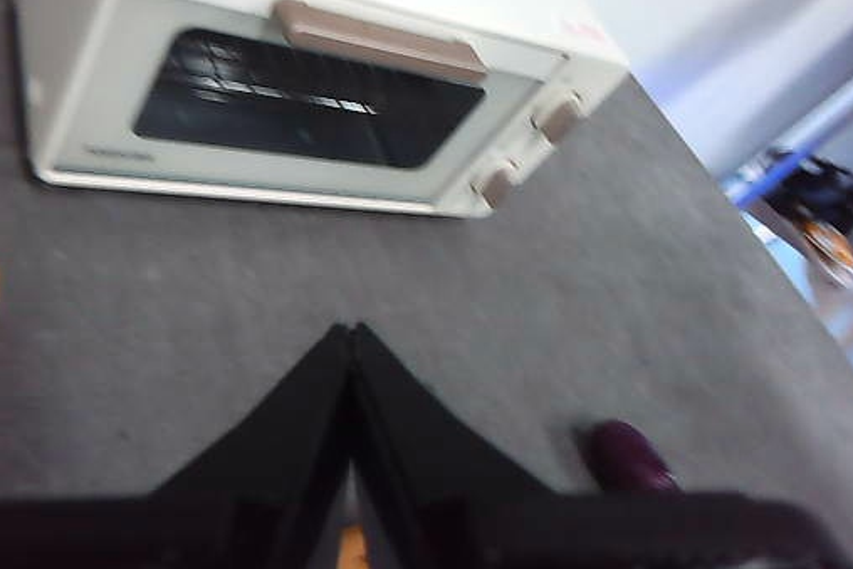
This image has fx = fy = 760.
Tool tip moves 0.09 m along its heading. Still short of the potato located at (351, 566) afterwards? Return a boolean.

True

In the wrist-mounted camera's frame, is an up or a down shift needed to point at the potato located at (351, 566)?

down

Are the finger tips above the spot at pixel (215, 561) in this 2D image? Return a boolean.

True

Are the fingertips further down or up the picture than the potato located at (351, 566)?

Up

